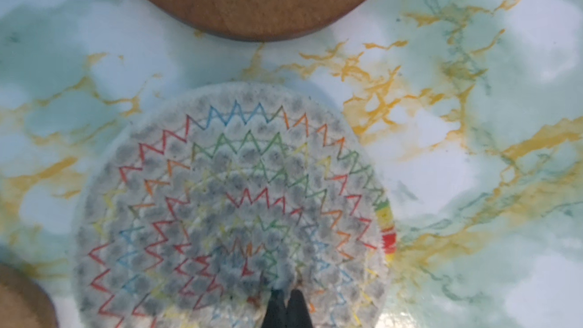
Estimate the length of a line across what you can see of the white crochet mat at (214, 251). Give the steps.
Physical size ≈ 10.2 cm
Endpoints: (74, 251), (394, 251)
Size in pixels = 394 − 74 = 320 px
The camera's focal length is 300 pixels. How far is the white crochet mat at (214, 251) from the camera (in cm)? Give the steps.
Depth = focal length × physical size / size in pixels = 300 × 10.2 / 320 = 9.6 cm
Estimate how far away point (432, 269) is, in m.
0.113
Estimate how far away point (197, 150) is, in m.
0.091
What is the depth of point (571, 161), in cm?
11.4
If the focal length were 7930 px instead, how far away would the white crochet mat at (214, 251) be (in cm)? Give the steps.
Depth = focal length × physical size / size in pixels = 7930 × 10.2 / 320 = 252.8 cm
